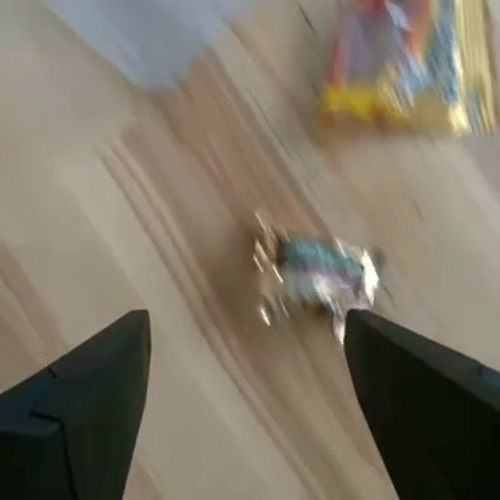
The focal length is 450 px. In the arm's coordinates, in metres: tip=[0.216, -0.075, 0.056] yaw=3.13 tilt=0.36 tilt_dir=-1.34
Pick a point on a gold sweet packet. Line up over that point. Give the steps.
Gold sweet packet: pixel (411, 82)
Where the gripper would land: (253, 295)
Offset right in the image ≈ 0.058 m
Offset up in the image ≈ 0.081 m
Image right, in the arm's axes = (cos(yaw), sin(yaw)) = (cos(3.13), sin(3.13)) = (-1.000, 0.012)
Image up, in the arm's axes = (-sin(yaw), cos(yaw)) = (-0.012, -1.000)
Move = offset right × image right + offset up × image up = 0.058 × (-1.000, 0.012) + 0.081 × (-0.012, -1.000) = (-0.059, -0.080) m
Target = tip + move = (0.216, -0.075) + (-0.059, -0.080) = (0.157, -0.155) m
Length of the move = √((-0.059)² + (-0.080)²) = 0.099 m
Lined up before the move (within 0.02 m)? 0.099 ≥ 0.02, so no
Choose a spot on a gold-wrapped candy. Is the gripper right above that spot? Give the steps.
Gold-wrapped candy: pixel (318, 272)
Where the gripper would land: (253, 295)
Offset right in the image ≈ 0.024 m
Offset up in the image ≈ 0.009 m
Image right, in the arm's axes = (cos(yaw), sin(yaw)) = (cos(3.13), sin(3.13)) = (-1.000, 0.012)
Image up, in the arm's axes = (-sin(yaw), cos(yaw)) = (-0.012, -1.000)
Move = offset right × image right + offset up × image up = 0.024 × (-1.000, 0.012) + 0.009 × (-0.012, -1.000) = (-0.024, -0.009) m
Target = tip + move = (0.216, -0.075) + (-0.024, -0.009) = (0.192, -0.084) m
Length of the move = √((-0.024)² + (-0.009)²) = 0.026 m
Lined up (within 0.02 m)? 0.026 ≥ 0.02, so no
